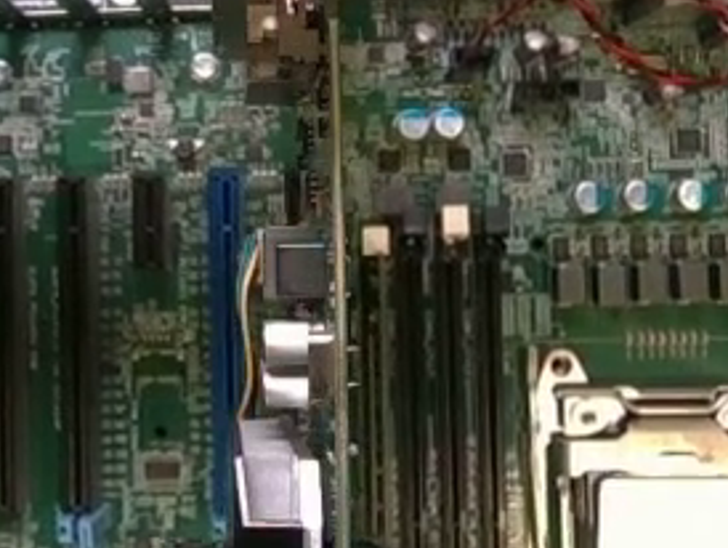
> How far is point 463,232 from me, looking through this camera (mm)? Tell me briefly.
Point 463,232 lies at roughly 271mm from the camera.
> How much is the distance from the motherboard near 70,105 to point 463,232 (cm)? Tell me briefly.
Between the motherboard near 70,105 and point 463,232, the distance is 11.2cm.
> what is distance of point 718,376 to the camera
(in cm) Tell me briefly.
From the viewpoint of this photo, point 718,376 is 29.6cm away.
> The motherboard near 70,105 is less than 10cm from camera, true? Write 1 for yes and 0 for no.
0
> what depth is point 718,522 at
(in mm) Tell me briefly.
Along the camera's viewing axis, point 718,522 is 290mm out.
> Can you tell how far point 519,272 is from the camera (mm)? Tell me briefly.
In camera coordinates, point 519,272 has a depth of 292mm.
